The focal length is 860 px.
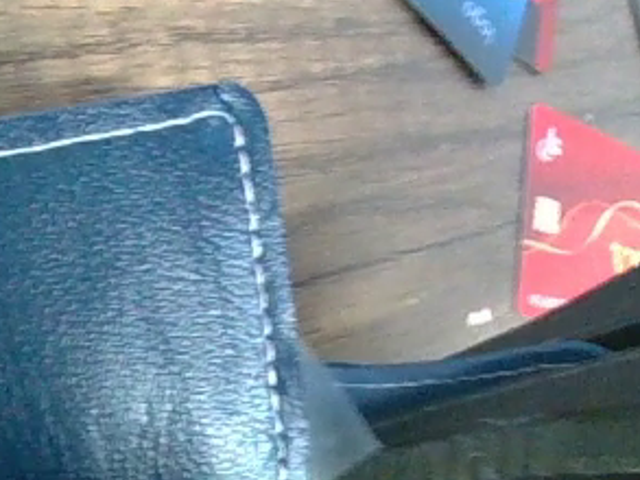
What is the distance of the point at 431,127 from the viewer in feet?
0.635

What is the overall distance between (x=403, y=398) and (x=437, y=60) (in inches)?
3.58

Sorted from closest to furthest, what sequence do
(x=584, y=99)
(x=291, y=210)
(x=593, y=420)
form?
(x=593, y=420) → (x=291, y=210) → (x=584, y=99)

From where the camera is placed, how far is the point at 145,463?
87 mm

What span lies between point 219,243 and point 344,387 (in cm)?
5.3

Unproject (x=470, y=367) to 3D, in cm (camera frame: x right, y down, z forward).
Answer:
(2.3, 1.9, 13.0)

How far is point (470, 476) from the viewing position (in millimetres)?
123

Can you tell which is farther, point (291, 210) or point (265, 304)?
point (291, 210)

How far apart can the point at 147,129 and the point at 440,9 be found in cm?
12.4

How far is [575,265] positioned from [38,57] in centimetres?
16.2

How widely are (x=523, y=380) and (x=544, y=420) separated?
0.033ft

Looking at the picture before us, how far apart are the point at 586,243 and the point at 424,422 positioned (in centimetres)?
13.1

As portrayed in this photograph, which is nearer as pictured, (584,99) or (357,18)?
(357,18)

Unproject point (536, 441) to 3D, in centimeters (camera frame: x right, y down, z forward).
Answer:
(2.9, 2.7, 11.6)

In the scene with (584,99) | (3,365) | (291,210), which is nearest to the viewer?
(3,365)

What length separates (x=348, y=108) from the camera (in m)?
0.174

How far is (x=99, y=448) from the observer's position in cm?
8.5

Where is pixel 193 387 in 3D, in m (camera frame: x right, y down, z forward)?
(-0.013, 0.015, 0.088)

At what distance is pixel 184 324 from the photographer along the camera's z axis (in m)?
0.087

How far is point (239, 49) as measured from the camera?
154 millimetres

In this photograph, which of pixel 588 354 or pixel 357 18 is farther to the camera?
pixel 357 18

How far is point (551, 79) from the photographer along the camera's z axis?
0.232 meters

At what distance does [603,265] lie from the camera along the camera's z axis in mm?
250
